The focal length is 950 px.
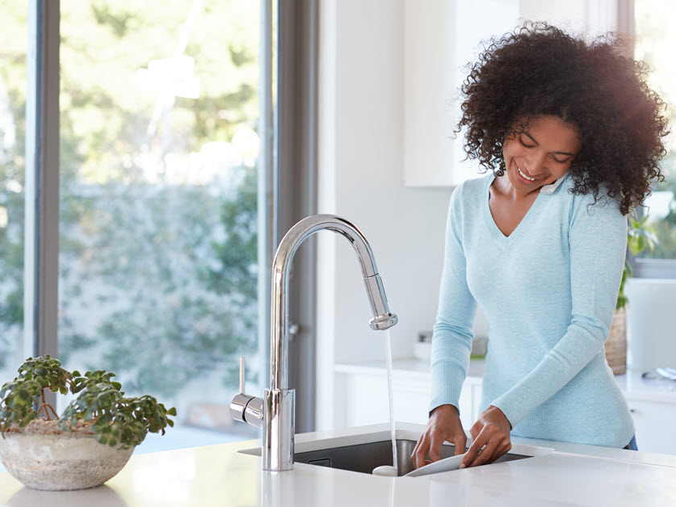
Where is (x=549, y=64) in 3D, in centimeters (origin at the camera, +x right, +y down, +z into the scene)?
(38, -34, 172)

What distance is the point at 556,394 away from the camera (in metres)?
1.69

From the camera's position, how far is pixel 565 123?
1.69 m

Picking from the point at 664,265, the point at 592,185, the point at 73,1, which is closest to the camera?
the point at 592,185

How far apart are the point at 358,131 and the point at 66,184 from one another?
102 cm

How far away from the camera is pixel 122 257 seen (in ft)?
9.40

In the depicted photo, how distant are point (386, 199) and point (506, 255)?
1.62 metres

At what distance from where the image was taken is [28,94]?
2.58 meters

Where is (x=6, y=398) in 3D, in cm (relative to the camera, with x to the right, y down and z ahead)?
(-40, 18, 118)

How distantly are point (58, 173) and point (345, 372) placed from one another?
1.15m

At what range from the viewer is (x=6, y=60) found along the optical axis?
8.37ft

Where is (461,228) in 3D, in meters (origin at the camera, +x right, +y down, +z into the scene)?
(0.24, -0.05, 1.83)

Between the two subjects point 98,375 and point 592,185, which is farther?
point 592,185

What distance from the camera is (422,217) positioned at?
11.4 ft

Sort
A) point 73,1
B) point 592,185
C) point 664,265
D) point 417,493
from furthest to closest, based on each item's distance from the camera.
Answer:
point 664,265 → point 73,1 → point 592,185 → point 417,493

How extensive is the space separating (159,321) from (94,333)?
0.25m

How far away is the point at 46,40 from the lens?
2.58m

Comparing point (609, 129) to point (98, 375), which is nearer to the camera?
point (98, 375)

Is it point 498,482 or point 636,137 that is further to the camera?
point 636,137

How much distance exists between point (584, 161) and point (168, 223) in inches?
64.1

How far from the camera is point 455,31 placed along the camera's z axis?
3.19 meters

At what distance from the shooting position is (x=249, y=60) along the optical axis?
3197 mm

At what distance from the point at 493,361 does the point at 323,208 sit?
1.52m
